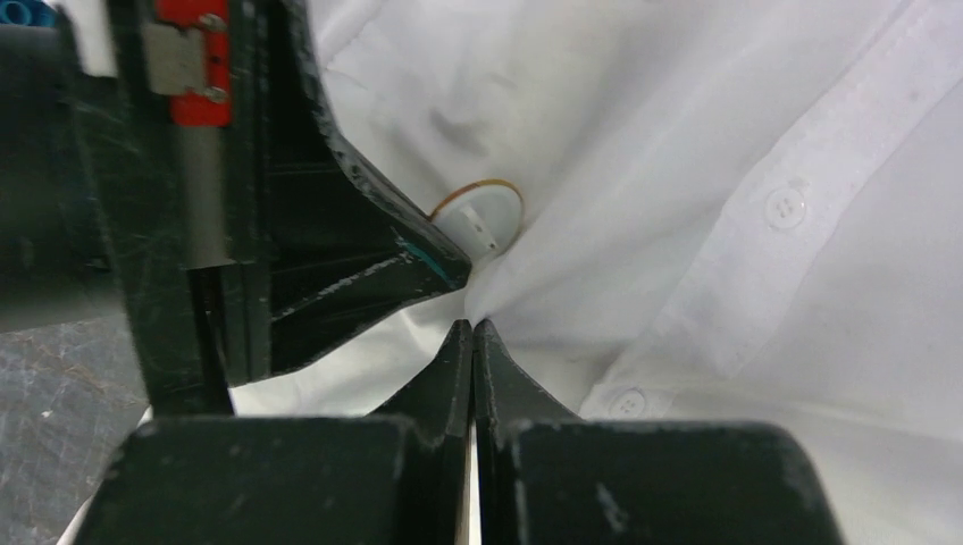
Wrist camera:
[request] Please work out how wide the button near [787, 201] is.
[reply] 1.0 cm
